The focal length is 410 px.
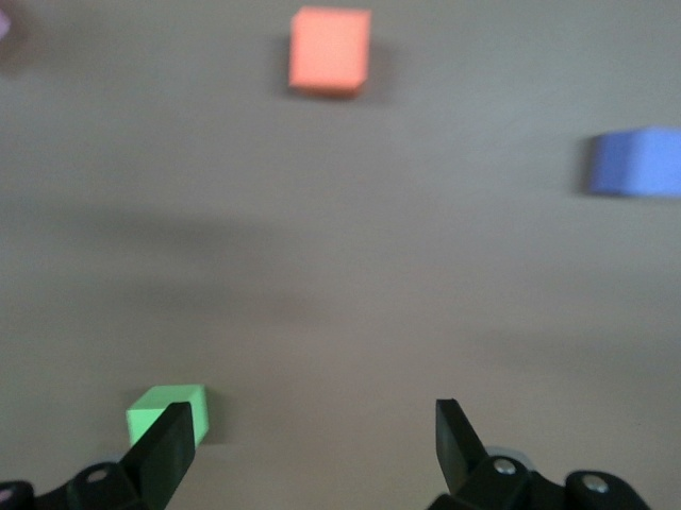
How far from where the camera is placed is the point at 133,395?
1.658 ft

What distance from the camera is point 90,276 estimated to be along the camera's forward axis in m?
0.47

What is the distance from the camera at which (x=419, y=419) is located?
49.9 cm

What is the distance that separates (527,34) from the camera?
1.329ft

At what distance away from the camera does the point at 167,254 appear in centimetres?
46.5

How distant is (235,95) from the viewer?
42.6 centimetres

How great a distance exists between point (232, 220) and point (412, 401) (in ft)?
0.98

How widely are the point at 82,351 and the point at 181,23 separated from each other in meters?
0.39

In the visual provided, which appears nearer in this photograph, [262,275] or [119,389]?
[262,275]

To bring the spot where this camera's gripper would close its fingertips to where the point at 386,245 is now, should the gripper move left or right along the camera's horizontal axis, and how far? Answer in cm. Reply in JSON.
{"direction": "right", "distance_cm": 5.9}

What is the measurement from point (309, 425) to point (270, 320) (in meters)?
0.14

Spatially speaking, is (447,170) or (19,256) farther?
(19,256)

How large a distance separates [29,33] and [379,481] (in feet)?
2.10

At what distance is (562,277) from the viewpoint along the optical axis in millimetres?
458

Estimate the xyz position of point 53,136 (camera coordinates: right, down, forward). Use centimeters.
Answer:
(-31.2, -13.0, 43.9)

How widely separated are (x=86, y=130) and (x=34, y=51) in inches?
3.50

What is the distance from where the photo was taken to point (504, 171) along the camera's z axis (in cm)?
43.5

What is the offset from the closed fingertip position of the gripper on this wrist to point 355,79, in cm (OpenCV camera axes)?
(2.2, -21.8, 20.1)

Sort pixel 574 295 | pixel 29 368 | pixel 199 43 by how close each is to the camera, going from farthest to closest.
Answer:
pixel 29 368, pixel 574 295, pixel 199 43

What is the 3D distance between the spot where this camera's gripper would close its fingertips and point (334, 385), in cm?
34.1

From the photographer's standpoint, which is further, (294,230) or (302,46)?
(294,230)

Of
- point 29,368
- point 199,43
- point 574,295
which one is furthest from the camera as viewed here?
point 29,368

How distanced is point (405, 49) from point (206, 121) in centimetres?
21.8

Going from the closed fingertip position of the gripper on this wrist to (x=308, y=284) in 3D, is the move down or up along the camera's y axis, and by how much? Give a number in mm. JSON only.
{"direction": "up", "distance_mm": 28}

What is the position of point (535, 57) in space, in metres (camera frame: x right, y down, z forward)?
(0.193, -0.200, 0.410)

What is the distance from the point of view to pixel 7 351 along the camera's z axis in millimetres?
496

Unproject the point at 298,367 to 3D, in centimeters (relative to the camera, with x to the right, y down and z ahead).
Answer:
(-5.3, 13.1, 48.9)
